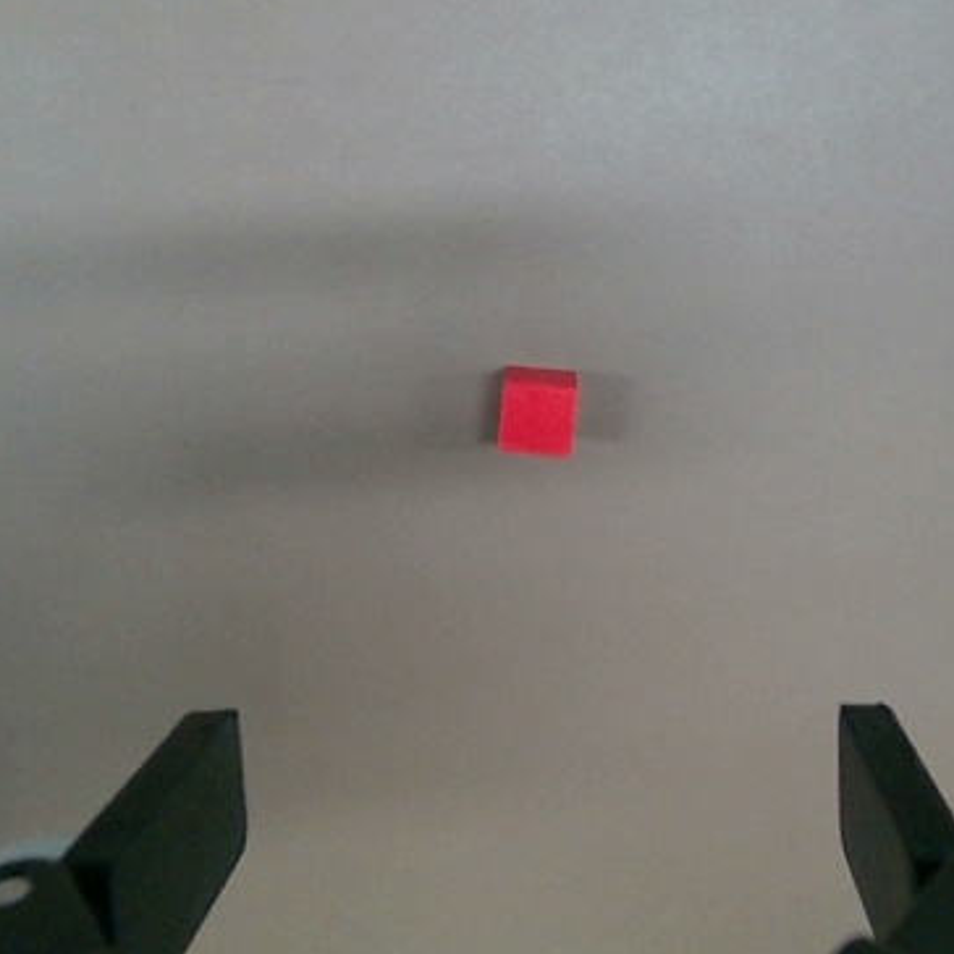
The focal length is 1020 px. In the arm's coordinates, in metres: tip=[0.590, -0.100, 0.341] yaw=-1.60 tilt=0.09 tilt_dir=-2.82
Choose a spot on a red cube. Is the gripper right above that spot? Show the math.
Red cube: at (541, 399)
Spot straight below the gripper: (559, 331)
Offset right in the picture ≈ -0.008 m
Offset up in the picture ≈ -0.026 m
Picture right, in the arm's axes = (cos(yaw), sin(yaw)) = (cos(-1.60), sin(-1.60)) = (-0.029, -1.000)
Picture up, in the arm's axes = (-sin(yaw), cos(yaw)) = (1.000, -0.029)
Move = offset right * picture right + offset up * picture up = -0.008 * (-0.029, -1.000) + (-0.026) * (1.000, -0.029) = (-0.026, 0.009) m
Goal = tip + move = (0.590, -0.100) + (-0.026, 0.009) = (0.564, -0.091) m
Distance to move = sqrt((-0.026)^2 + 0.009^2) = 0.028 m
Lined up (within 0.02 m)? 0.028 >= 0.02, so no
